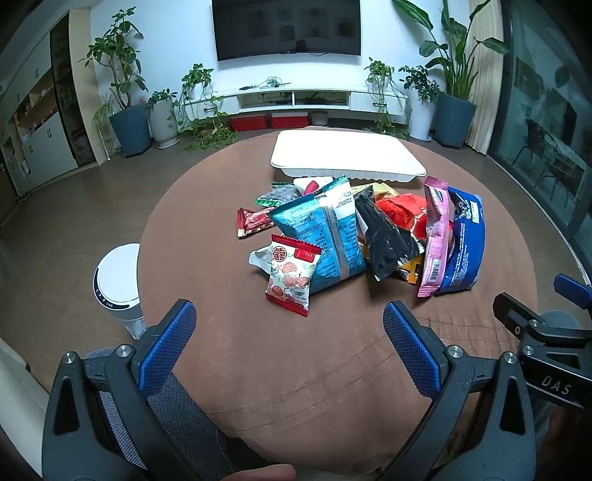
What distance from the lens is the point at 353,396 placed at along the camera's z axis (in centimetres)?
14.2

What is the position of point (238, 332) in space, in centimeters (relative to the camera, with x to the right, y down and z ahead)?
(-4.6, 8.5, 18.9)

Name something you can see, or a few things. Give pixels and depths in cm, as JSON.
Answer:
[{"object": "white cylindrical appliance", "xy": [118, 285], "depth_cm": 41.7}, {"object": "dark blue pack", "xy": [464, 240], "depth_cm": 18.4}, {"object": "pink pack", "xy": [435, 236], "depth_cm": 18.2}, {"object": "teal bag", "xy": [322, 232], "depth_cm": 19.8}, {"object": "round table", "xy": [222, 352], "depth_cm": 17.6}, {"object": "black bag", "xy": [385, 236], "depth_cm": 19.3}]

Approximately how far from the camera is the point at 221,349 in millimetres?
178

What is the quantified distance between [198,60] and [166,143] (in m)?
0.845

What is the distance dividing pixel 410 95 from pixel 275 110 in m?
1.209

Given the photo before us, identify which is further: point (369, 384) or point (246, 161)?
point (246, 161)

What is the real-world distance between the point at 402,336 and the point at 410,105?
2134 millimetres

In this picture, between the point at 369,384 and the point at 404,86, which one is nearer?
the point at 369,384

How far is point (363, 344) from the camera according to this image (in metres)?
0.175

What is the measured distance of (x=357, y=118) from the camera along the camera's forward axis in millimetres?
1800

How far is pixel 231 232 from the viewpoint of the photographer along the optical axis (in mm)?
287

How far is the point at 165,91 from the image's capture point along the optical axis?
1.565 metres

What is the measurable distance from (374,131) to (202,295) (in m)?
1.939

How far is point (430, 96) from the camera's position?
1.385 m

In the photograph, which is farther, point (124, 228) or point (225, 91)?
point (225, 91)

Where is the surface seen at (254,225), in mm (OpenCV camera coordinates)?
(-43, -16, 279)

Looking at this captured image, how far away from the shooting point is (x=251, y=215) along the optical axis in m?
0.283
